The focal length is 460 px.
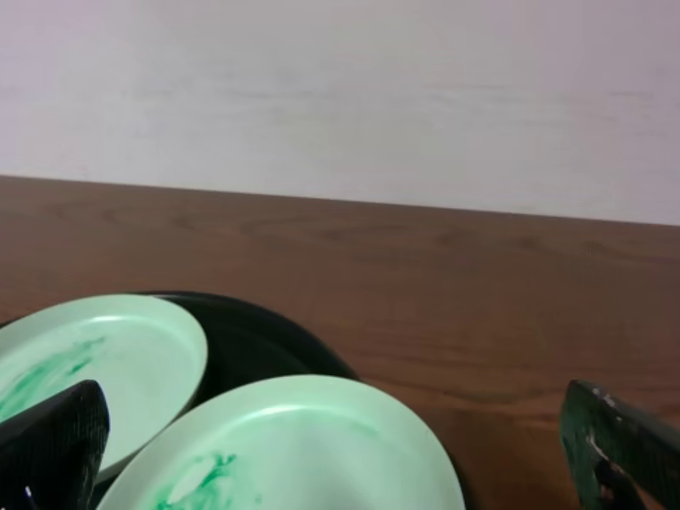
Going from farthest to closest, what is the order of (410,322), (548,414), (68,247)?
(68,247) > (410,322) > (548,414)

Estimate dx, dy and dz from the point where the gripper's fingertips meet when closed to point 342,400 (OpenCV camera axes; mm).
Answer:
(4, 56, 193)

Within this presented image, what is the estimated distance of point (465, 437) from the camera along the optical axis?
295 mm

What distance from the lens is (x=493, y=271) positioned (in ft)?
1.531

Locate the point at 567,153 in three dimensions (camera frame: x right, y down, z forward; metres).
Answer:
(0.263, -0.117, 0.538)

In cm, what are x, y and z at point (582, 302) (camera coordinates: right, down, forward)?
(21.9, 4.3, 42.0)

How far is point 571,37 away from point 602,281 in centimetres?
25.5

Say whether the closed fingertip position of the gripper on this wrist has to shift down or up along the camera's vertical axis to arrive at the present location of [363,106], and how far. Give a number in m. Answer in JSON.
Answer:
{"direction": "up", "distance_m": 0.215}

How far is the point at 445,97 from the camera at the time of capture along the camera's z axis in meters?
0.535

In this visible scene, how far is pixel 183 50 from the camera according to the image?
57.2cm

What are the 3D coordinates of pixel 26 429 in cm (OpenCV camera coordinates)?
(-5.2, 2.9, 7.3)

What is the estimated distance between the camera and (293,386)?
0.968 feet

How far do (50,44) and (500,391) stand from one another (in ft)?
2.273

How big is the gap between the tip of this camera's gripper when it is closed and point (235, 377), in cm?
25.8

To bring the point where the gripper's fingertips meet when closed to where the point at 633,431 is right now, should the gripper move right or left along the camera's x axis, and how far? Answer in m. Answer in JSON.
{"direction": "right", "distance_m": 0.050}

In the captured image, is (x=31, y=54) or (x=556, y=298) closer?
(x=556, y=298)

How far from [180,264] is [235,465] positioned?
274 mm

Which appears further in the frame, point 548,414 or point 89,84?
point 89,84

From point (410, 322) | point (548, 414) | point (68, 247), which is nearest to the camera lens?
point (548, 414)

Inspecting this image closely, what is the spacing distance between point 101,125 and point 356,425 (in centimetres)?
58.9

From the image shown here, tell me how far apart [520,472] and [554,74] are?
0.416m

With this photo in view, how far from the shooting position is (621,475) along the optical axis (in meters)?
0.082

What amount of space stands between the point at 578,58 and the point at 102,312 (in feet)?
1.734

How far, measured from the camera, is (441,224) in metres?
0.561

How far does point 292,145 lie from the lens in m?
0.604

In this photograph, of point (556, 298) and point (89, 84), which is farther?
point (89, 84)

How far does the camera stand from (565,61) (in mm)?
493
